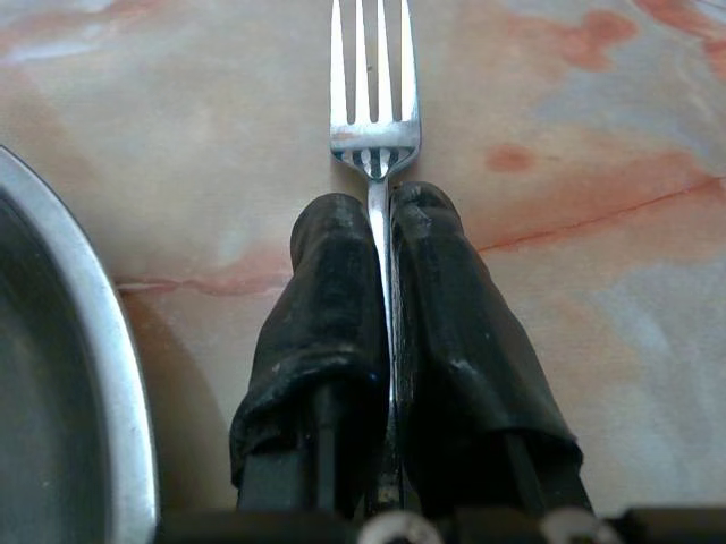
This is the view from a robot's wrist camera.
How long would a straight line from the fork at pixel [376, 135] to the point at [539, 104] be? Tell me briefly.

Straight-line distance, the fork at pixel [376, 135] to the point at [539, 104]: 5.4 cm.

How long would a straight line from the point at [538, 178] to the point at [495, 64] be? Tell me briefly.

Straight-line distance, the point at [538, 178] to the point at [495, 64]: 4.7 cm.

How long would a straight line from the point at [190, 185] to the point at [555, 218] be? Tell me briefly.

Straight-line distance, the point at [190, 185] to the point at [555, 218]: 9.4 cm.

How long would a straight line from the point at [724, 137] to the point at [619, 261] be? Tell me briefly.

Straight-line distance, the point at [724, 137] to the point at [619, 261]: 5.9 cm.

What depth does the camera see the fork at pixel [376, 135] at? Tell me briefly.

The depth of the fork at pixel [376, 135] is 12.4 cm.

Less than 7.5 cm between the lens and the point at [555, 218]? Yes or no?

No.

